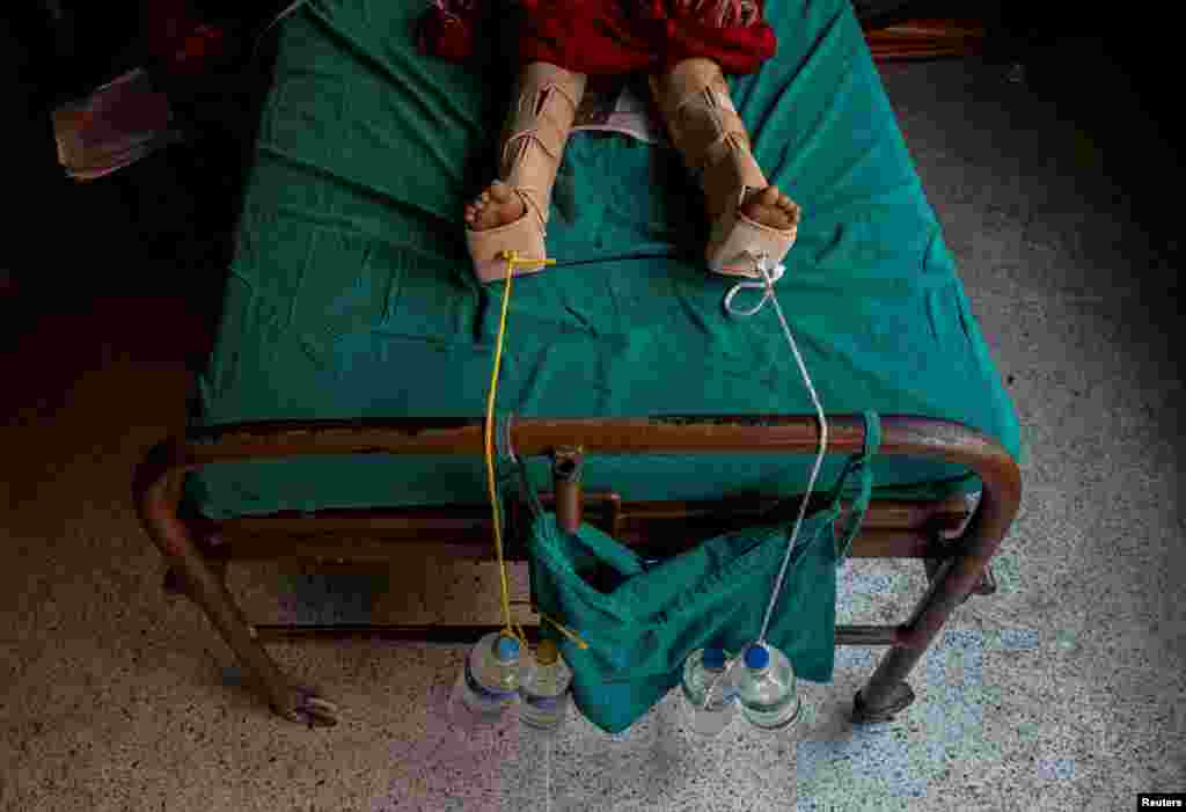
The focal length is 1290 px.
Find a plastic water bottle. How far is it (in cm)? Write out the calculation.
Pixel: (546, 689)
Edges: (541, 728), (550, 641)
Span in the image = √((550 − 541)² + (728 − 641)²) = 87 px
Physical span ≈ 10.1 cm
Depth = focal length × physical span / span in the image = 1290 × 10.1 / 87 = 149.8 cm
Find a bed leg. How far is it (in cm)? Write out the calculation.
Pixel: (218, 598)
Edges: (138, 472), (310, 725)
Span in the image = √((310 − 138)² + (725 − 472)²) = 306 px
Physical span ≈ 32.4 cm
Depth = focal length × physical span / span in the image = 1290 × 32.4 / 306 = 136.6 cm
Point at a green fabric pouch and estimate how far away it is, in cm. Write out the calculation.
Pixel: (690, 598)
Edges: (562, 641), (847, 551)
Span in the image = √((847 − 562)² + (641 − 551)²) = 299 px
Physical span ≈ 30.8 cm
Depth = focal length × physical span / span in the image = 1290 × 30.8 / 299 = 132.9 cm
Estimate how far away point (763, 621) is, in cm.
137.9
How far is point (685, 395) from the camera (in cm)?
135.2
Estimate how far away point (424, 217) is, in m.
1.530
